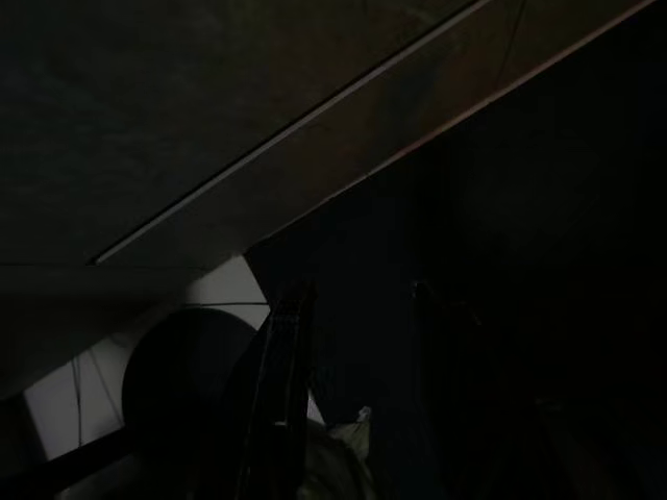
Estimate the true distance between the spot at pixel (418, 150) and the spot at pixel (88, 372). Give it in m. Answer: 0.79
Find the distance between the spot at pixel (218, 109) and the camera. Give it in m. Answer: 0.32
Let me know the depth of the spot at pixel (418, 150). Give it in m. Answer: 0.69
